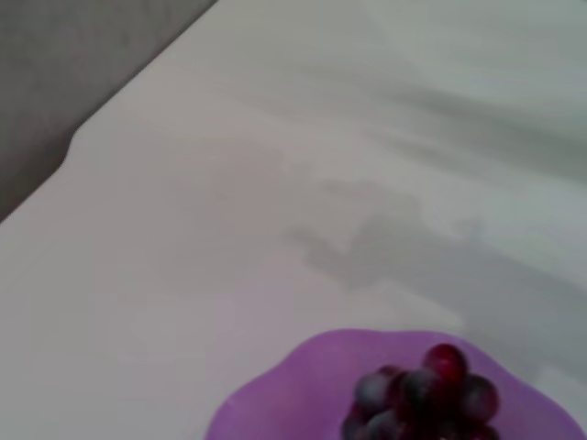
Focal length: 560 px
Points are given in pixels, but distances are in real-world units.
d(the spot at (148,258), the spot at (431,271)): 21 cm
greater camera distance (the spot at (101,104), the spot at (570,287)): the spot at (101,104)
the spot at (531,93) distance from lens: 46 cm
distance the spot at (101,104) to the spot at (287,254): 27 cm
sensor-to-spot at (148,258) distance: 43 cm
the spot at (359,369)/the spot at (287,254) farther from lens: the spot at (287,254)
